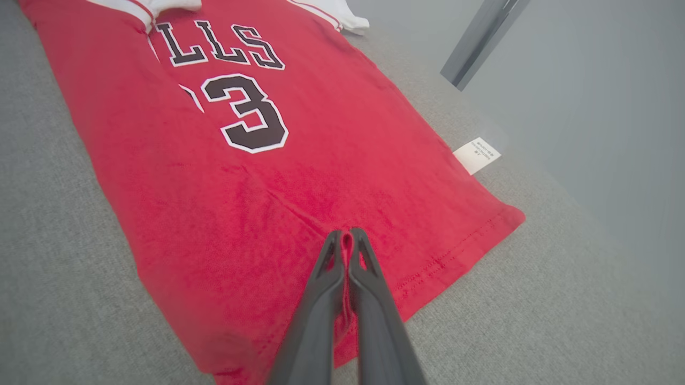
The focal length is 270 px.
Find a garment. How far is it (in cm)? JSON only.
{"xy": [263, 146], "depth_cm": 16.7}
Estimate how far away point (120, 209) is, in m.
0.13
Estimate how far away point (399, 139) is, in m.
0.21
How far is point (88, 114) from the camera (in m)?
0.15
